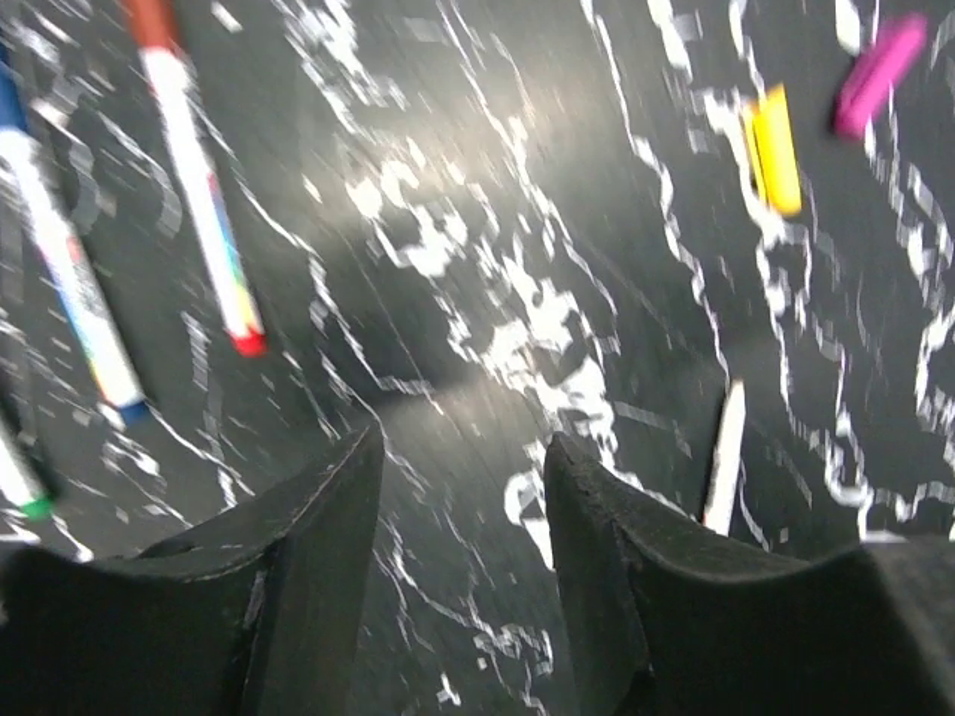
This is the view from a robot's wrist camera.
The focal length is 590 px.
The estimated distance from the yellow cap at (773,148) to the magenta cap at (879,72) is 5 centimeters.
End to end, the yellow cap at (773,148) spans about 5 centimeters.
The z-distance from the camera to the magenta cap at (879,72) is 22 centimeters.
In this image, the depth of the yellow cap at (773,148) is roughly 22 centimeters.
